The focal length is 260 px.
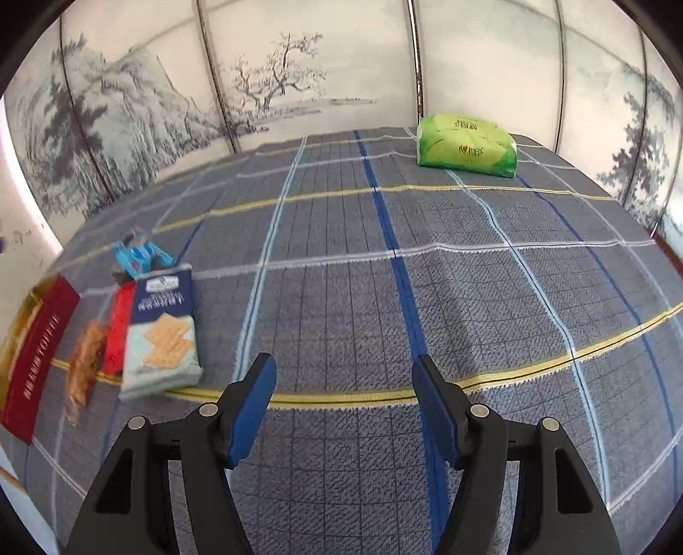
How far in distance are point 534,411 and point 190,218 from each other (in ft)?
1.292

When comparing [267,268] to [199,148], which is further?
[199,148]

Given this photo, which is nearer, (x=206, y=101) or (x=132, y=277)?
(x=132, y=277)

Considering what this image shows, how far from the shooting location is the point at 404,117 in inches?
21.24

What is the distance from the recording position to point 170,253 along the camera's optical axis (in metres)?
0.246

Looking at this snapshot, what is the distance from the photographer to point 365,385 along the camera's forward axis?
0.130 m

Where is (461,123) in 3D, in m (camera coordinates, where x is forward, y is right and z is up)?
(0.274, 0.160, 0.223)

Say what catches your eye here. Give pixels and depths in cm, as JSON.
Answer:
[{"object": "table", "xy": [427, 278], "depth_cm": 17.4}, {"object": "green soft pack", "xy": [468, 145], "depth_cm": 26.2}, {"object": "cracker box", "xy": [162, 333], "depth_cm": 14.4}]

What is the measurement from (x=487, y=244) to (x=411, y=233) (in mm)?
66

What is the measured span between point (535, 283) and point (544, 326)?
4.0 centimetres

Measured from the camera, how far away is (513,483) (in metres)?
0.079

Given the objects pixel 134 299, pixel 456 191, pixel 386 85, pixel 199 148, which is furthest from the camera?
pixel 199 148

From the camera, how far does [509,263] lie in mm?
174

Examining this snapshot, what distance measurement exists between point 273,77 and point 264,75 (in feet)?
0.078

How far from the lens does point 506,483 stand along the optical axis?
8.0 centimetres

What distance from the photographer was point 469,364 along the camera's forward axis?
127 millimetres

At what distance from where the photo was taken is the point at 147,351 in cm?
13.0

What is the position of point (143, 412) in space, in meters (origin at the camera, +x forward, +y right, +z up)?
(0.125, -0.134, -0.082)
